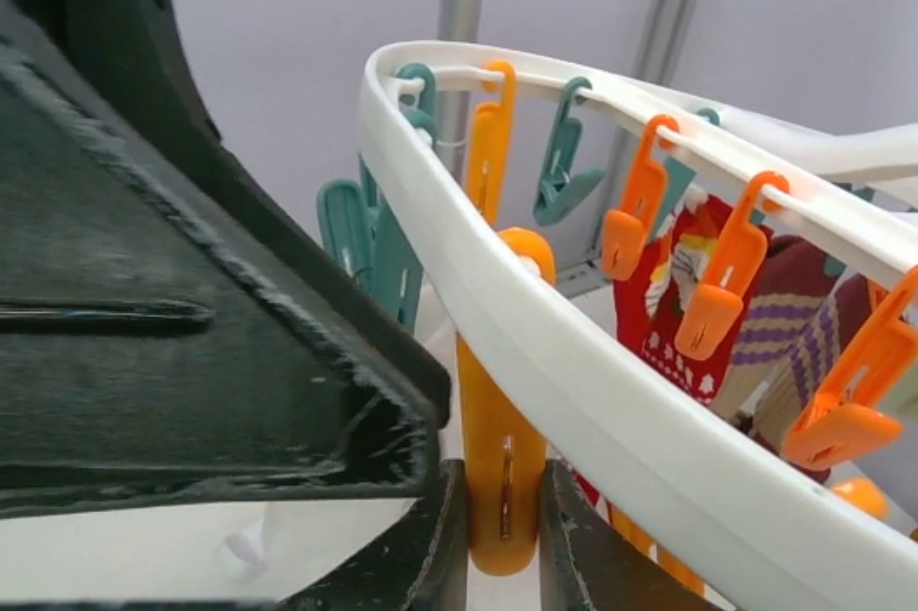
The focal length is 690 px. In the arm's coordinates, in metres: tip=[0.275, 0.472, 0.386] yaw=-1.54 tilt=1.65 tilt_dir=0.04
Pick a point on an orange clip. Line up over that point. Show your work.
Orange clip: at (840, 427)
Where the gripper would land: (507, 474)
Offset right in the picture ≈ 0.097 m
Offset up in the picture ≈ 0.035 m
Picture right, in the arm's axes = (cos(yaw), sin(yaw)) = (cos(-1.54), sin(-1.54)) = (0.031, -1.000)
Picture up, in the arm's axes = (-sin(yaw), cos(yaw)) = (1.000, 0.031)
Move = offset right * picture right + offset up * picture up = 0.097 * (0.031, -1.000) + 0.035 * (1.000, 0.031) = (0.038, -0.096) m
Target = tip + move = (0.275, 0.472) + (0.038, -0.096) = (0.313, 0.376) m
Distance to move = sqrt(0.038^2 + (-0.096)^2) = 0.103 m
Lined up before moving (within 0.02 m)? 0.103 >= 0.02, so no
